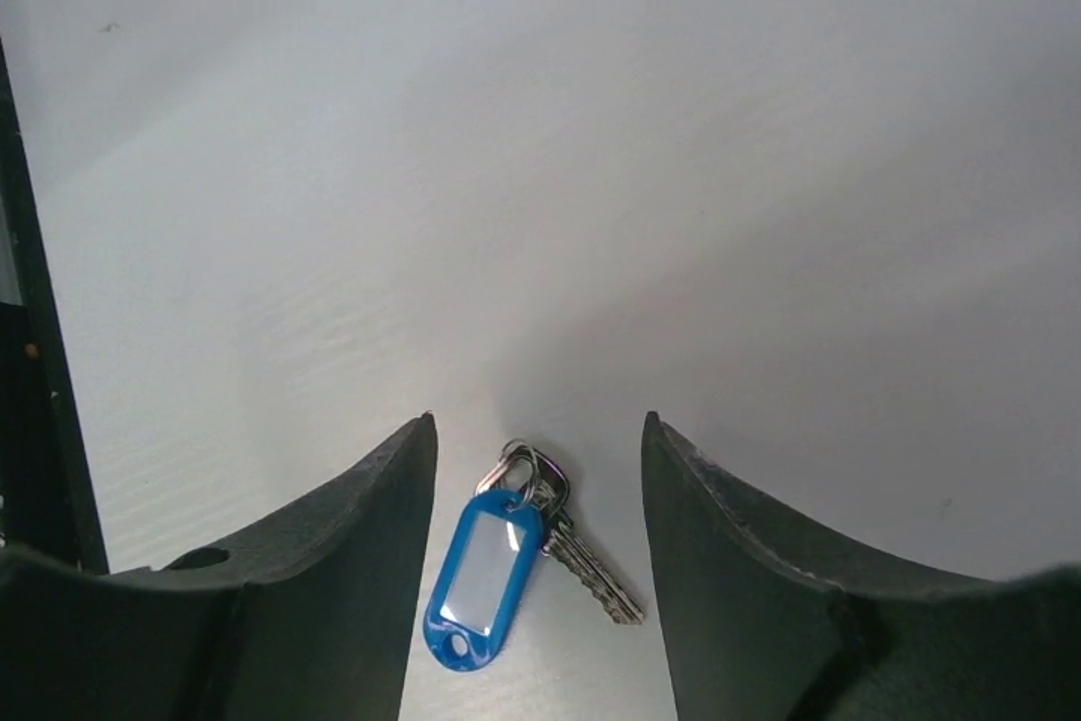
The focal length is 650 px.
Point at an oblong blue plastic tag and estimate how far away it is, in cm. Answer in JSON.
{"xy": [496, 547], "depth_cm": 17.1}
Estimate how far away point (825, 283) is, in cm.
16.1
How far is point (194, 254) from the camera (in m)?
0.216
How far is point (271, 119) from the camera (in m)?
0.216
